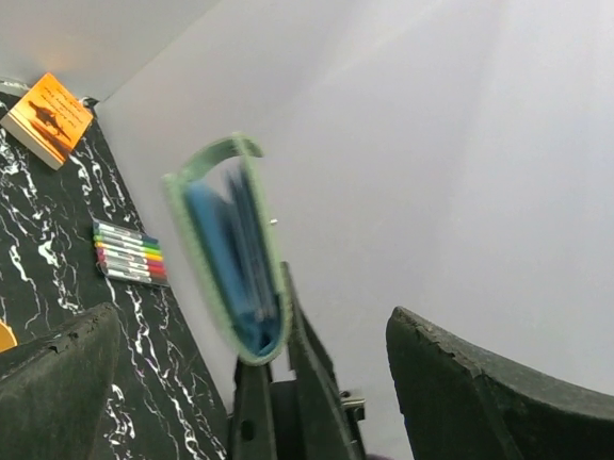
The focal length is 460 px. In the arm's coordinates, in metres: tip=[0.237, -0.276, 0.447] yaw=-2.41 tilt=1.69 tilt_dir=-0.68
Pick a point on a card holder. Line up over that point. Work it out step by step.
Card holder: pixel (221, 218)
Going straight down, the gripper lands at: (230, 325)
Offset right in the image ≈ -0.020 m
Offset up in the image ≈ 0.029 m
Image right, in the arm's axes = (cos(yaw), sin(yaw)) = (cos(-2.41), sin(-2.41)) = (-0.744, -0.668)
Image up, in the arm's axes = (-sin(yaw), cos(yaw)) = (0.668, -0.744)
Move = offset right × image right + offset up × image up = -0.020 × (-0.744, -0.668) + 0.029 × (0.668, -0.744) = (0.034, -0.008) m
Target = tip + move = (0.237, -0.276) + (0.034, -0.008) = (0.271, -0.284) m
Length of the move = √(0.034² + (-0.008)²) = 0.035 m
Lined up before moving (within 0.02 m)? 0.035 ≥ 0.02, so no
